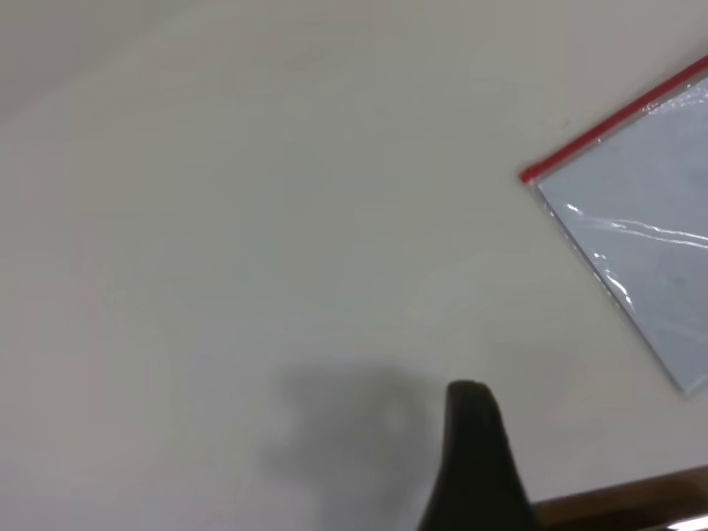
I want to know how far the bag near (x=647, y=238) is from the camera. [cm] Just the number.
59.2
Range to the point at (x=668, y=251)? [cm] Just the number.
58.9
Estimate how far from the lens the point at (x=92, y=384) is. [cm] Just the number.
58.3
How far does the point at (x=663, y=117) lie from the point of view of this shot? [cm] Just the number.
60.7
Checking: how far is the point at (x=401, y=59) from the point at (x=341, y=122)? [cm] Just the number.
8.1
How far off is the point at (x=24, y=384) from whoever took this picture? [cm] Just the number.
58.5
